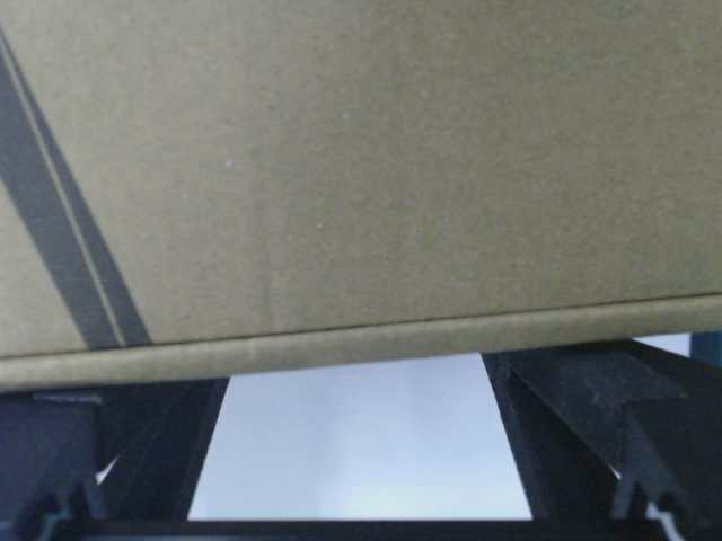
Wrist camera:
If I'm looking through this camera, how far away is pixel (x=568, y=148) in centimetres? 8.6
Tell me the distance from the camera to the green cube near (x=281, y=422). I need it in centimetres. can't see any green cube
At what distance from the camera does pixel (x=227, y=215) appear in centimetres? 8.7
